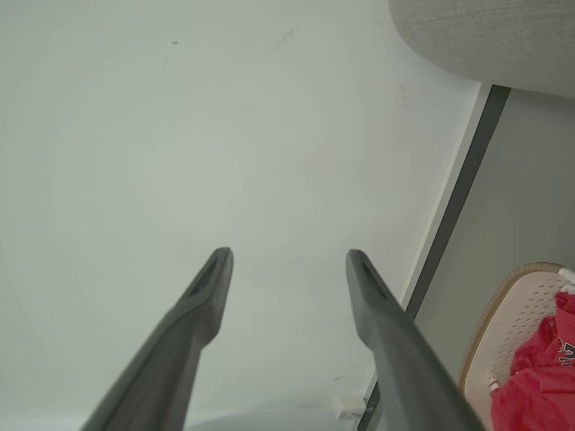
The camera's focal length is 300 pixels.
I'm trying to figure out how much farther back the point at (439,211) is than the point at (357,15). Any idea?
Approximately 175 millimetres.

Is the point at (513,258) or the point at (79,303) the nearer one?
The point at (513,258).

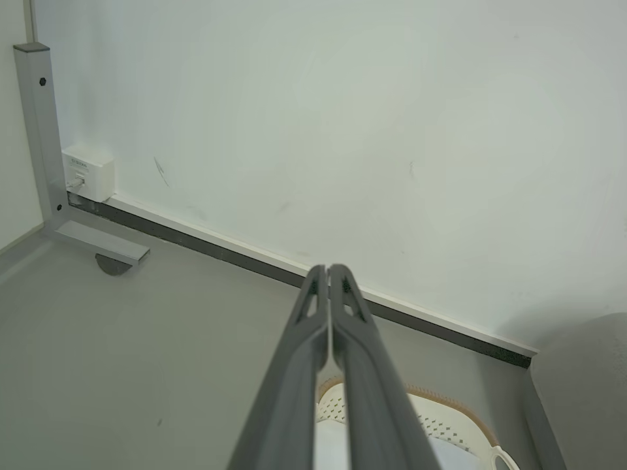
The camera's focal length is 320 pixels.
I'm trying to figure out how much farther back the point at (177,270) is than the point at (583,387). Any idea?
Approximately 191 millimetres.

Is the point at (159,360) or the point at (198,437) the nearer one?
The point at (198,437).

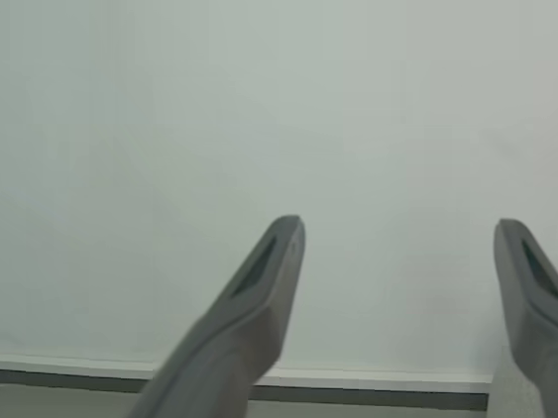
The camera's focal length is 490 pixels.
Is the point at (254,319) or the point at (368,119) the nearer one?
The point at (254,319).

